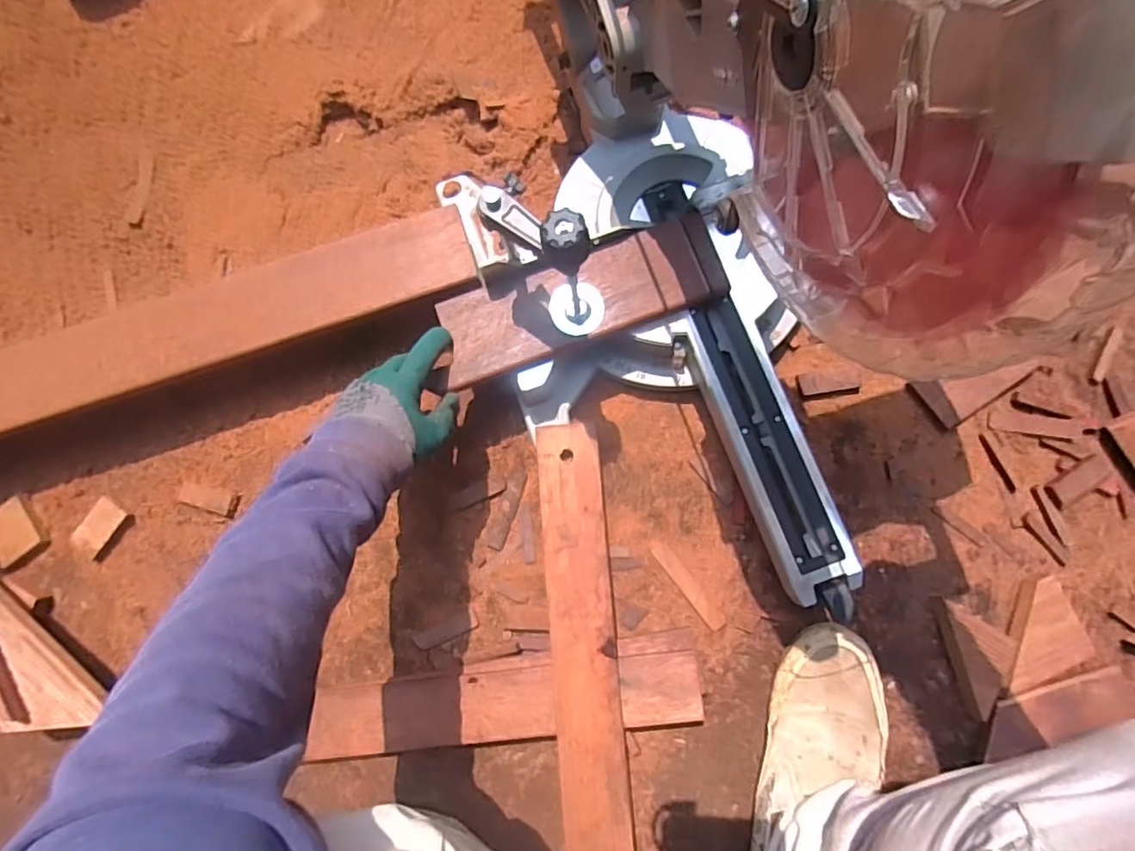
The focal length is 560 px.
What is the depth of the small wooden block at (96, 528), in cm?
65.1
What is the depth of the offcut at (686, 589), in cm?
60.2
